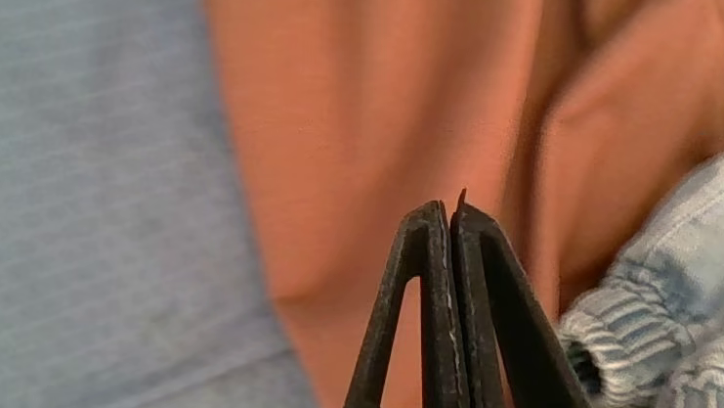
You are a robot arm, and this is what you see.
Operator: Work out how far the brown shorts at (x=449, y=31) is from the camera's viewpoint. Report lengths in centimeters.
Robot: 23 cm
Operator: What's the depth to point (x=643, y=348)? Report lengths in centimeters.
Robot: 25 cm
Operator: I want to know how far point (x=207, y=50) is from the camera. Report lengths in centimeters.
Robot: 23 cm
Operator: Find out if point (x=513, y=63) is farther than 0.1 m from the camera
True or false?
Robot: True
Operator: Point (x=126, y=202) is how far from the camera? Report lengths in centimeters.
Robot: 23 cm
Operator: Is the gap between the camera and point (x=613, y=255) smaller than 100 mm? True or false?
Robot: False
